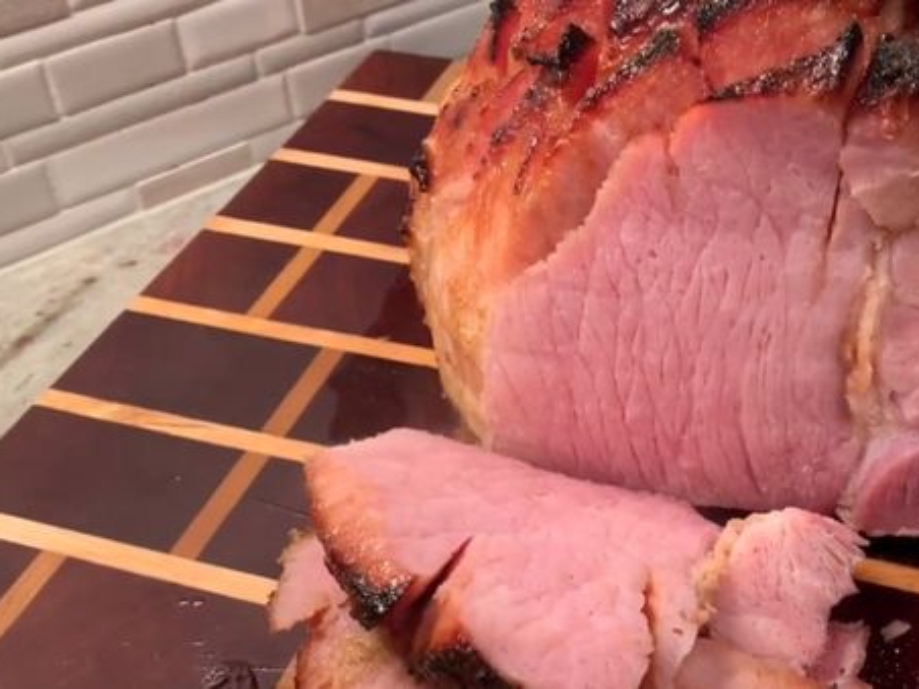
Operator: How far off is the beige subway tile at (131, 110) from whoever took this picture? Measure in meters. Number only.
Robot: 0.755
